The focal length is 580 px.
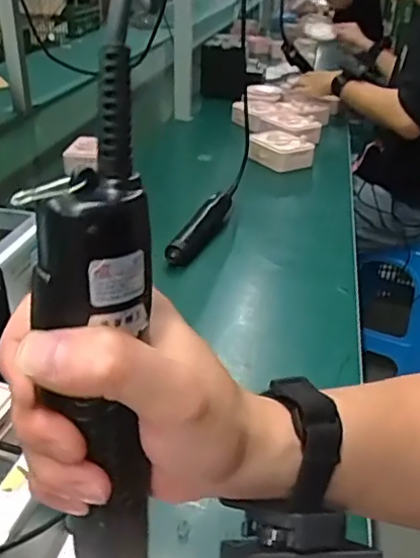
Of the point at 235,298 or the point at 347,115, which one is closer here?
the point at 235,298

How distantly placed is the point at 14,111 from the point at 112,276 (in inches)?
57.46

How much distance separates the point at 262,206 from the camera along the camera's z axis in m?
1.01

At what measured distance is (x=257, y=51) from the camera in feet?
7.82

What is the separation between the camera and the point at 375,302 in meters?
2.10

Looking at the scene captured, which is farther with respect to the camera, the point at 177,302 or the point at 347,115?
the point at 347,115

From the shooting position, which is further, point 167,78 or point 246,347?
point 167,78

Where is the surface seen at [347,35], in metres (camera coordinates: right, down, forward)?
(0.428, -0.756, 1.827)

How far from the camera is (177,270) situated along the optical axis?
0.80m

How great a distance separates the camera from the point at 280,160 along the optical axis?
116.9 cm

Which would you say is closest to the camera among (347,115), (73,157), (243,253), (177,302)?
(177,302)

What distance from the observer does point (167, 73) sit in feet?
6.98

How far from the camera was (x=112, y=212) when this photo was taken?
0.19 m

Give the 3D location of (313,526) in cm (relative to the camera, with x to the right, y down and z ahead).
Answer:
(4.5, 10.8, 25.0)

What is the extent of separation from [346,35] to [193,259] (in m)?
1.32

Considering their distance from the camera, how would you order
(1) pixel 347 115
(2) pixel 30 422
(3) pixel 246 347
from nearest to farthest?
1. (2) pixel 30 422
2. (3) pixel 246 347
3. (1) pixel 347 115

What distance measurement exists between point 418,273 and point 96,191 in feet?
5.08

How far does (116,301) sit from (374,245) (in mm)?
1453

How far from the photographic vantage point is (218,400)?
21.3cm

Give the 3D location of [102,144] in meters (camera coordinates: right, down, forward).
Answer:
(-0.035, -0.044, 0.190)

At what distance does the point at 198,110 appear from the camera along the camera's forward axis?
174.1 centimetres

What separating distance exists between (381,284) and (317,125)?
893mm

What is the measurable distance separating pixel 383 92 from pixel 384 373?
804 millimetres
